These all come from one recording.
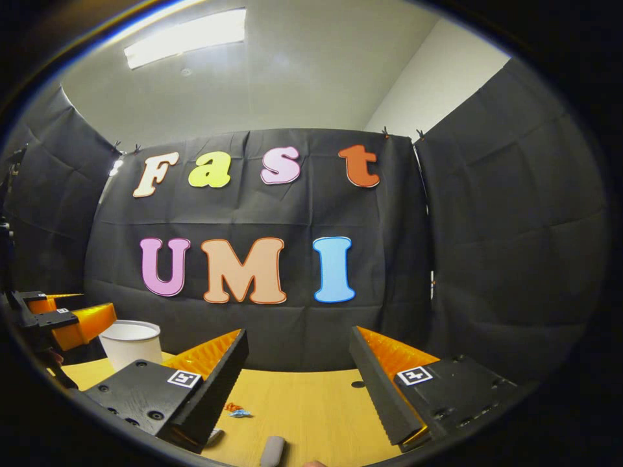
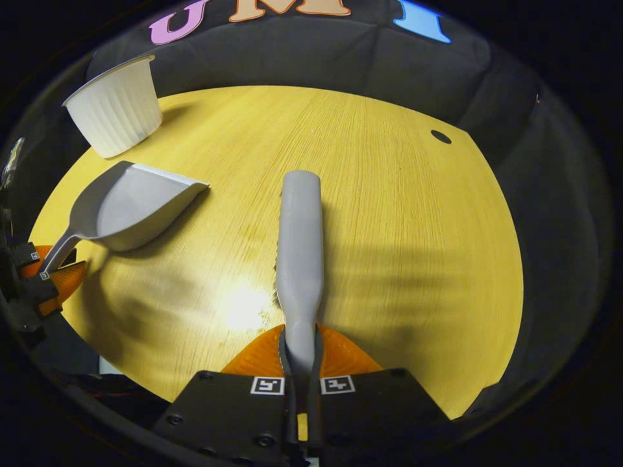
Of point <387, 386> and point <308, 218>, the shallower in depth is point <387, 386>.
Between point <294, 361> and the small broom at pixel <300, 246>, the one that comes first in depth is point <294, 361>.
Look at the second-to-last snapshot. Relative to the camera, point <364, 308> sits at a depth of 86.4 centimetres.
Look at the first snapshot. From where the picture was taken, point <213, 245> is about 92.3 centimetres away.
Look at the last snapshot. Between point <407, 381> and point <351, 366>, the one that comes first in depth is point <407, 381>.
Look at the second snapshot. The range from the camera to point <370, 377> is 6.3 centimetres.
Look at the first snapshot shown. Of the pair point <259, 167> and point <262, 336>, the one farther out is point <259, 167>.
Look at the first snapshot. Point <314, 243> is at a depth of 95.5 centimetres.
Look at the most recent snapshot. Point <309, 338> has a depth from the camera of 9.8 centimetres.
